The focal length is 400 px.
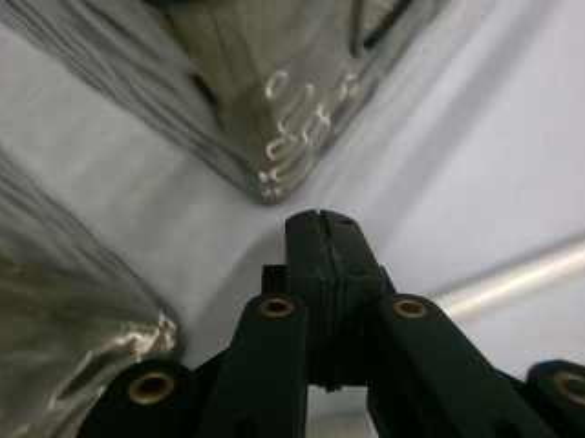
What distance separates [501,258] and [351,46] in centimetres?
7.0

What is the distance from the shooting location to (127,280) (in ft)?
0.380

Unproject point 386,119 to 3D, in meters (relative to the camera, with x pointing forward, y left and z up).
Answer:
(0.126, -0.030, 0.032)

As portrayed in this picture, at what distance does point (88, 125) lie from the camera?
5.29 inches

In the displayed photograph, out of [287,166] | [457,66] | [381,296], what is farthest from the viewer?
[457,66]

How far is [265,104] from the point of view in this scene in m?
0.075

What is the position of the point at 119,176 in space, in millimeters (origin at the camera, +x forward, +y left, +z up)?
(128, 56, 14)

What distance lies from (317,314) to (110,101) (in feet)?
0.361

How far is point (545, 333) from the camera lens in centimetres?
10.5

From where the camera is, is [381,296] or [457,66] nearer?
[381,296]

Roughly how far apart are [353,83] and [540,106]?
6.3 centimetres

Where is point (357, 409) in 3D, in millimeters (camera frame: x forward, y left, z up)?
(98, -16, -47)

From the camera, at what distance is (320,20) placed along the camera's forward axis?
7.0 cm

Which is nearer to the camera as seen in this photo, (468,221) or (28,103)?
(468,221)

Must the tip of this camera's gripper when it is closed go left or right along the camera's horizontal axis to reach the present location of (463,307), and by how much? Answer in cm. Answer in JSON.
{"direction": "right", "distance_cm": 3.9}

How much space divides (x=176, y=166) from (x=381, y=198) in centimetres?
6.5

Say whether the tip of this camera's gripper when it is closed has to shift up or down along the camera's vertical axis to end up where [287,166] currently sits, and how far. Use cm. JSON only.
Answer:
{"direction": "up", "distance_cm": 2.1}

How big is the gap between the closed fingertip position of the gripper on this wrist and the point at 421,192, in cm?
3.5

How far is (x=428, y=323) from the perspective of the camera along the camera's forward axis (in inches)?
2.51

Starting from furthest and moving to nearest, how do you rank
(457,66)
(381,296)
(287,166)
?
(457,66)
(287,166)
(381,296)

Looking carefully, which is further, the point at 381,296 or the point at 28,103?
the point at 28,103

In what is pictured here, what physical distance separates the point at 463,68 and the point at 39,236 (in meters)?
0.146

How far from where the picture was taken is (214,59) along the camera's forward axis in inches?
2.30

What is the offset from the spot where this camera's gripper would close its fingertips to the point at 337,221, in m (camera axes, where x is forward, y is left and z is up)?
(-0.023, -0.003, 0.007)

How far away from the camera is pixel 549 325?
105mm

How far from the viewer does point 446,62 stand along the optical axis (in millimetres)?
131

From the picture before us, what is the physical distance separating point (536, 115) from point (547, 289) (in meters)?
0.053
